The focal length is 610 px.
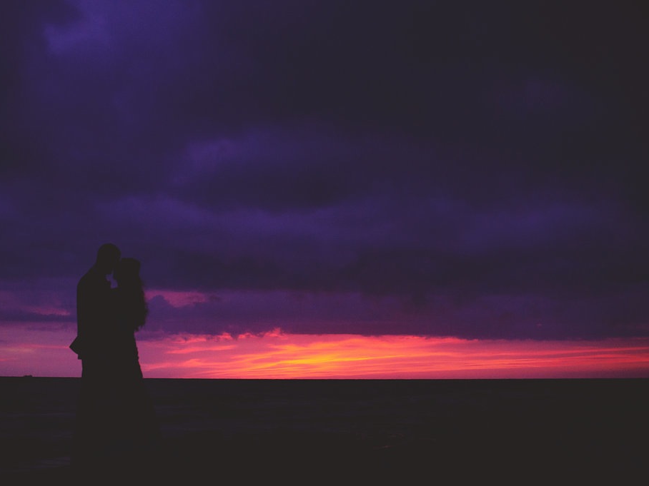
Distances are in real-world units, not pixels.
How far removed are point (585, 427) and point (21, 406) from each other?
31.3 meters

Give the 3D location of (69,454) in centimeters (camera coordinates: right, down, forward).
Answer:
(-536, 447, 1282)

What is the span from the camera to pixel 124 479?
8025 millimetres

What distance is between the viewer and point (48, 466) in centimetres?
1098

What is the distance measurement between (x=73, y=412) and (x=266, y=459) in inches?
861

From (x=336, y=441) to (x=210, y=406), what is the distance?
23735 mm

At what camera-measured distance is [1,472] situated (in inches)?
402

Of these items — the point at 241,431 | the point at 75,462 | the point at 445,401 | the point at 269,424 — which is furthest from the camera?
the point at 445,401

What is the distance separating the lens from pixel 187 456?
11923 millimetres

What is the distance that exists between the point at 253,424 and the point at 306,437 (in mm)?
5286

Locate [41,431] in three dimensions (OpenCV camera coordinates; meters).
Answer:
(-8.87, 5.92, 19.11)

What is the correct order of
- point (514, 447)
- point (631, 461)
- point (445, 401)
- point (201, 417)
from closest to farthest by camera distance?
1. point (631, 461)
2. point (514, 447)
3. point (201, 417)
4. point (445, 401)

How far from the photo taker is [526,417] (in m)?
24.6

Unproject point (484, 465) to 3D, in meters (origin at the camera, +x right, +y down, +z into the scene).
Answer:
(2.84, 3.97, 10.96)

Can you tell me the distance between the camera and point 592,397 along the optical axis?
1828 inches

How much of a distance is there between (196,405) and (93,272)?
33089mm

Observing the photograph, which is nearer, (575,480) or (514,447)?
(575,480)

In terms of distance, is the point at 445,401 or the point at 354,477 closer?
the point at 354,477

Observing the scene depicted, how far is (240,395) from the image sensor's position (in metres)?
58.3

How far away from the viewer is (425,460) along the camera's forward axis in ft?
37.7

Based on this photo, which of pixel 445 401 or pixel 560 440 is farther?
pixel 445 401

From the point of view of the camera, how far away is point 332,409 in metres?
32.0

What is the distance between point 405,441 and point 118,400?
336 inches
